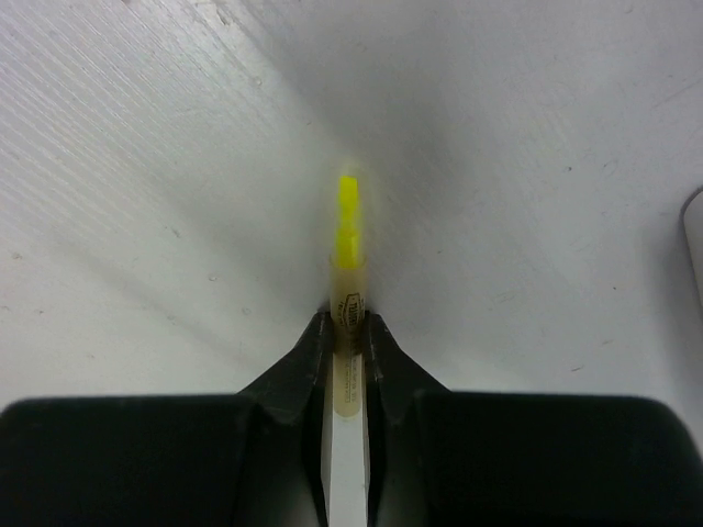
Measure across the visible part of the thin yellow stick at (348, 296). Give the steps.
Actual size ≈ 1.0 cm
Edges: (331, 296), (365, 296)
Size in the image = 365 − 331 = 34 px
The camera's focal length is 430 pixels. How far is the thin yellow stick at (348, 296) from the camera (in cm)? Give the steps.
Depth = focal length × actual size ÷ size in the image = 430 × 1.0 ÷ 34 = 12.6 cm
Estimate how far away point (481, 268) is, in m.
0.134
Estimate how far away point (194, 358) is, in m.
0.162
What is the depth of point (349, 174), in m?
0.113
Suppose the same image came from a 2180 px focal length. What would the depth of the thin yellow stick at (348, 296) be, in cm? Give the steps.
Depth = focal length × actual size ÷ size in the image = 2180 × 1.0 ÷ 34 = 64.1 cm
